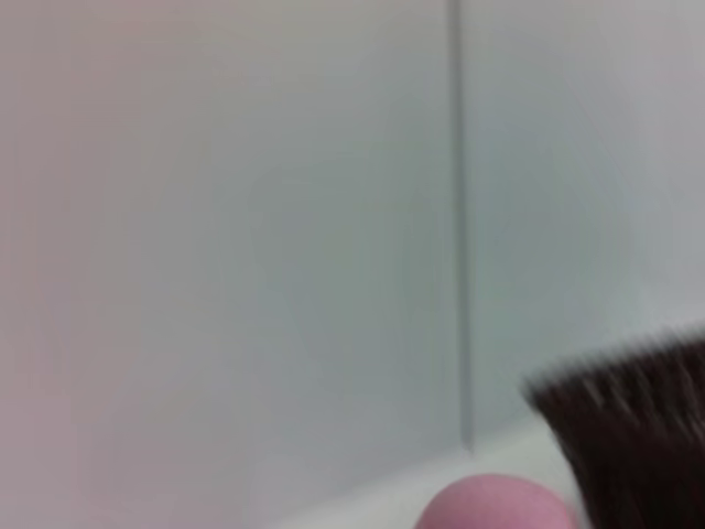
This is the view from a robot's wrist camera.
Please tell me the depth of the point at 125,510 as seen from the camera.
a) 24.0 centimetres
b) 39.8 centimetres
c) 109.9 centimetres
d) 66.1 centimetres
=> b) 39.8 centimetres
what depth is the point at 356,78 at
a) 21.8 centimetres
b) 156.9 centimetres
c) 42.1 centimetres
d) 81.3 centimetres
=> c) 42.1 centimetres
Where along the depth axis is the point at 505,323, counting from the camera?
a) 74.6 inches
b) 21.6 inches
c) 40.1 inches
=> b) 21.6 inches
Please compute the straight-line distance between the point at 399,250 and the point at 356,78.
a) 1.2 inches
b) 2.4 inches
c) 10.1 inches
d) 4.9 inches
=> d) 4.9 inches
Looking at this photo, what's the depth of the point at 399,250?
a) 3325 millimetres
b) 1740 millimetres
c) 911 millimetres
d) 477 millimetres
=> d) 477 millimetres
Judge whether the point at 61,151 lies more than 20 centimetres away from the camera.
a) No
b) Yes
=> b) Yes
